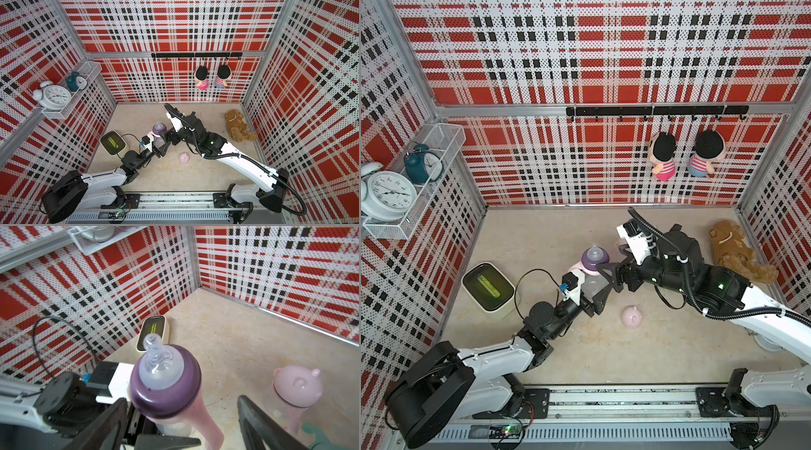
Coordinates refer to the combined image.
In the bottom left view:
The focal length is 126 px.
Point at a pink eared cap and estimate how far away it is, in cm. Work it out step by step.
Pixel: (296, 387)
Opposite edges: (296, 407), (299, 366)
Size in the image = sqrt((299 - 296)^2 + (407 - 366)^2) = 41 px
True size: about 7.3 cm
Depth = focal length * true size / size in the image = 126 * 7.3 / 41 = 22.4 cm
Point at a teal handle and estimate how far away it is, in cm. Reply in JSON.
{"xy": [321, 436], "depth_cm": 22.4}
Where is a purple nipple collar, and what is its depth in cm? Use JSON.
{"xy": [165, 381], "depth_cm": 9.3}
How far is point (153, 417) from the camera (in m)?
0.094
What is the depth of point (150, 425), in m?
0.181
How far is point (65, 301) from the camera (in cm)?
46.9
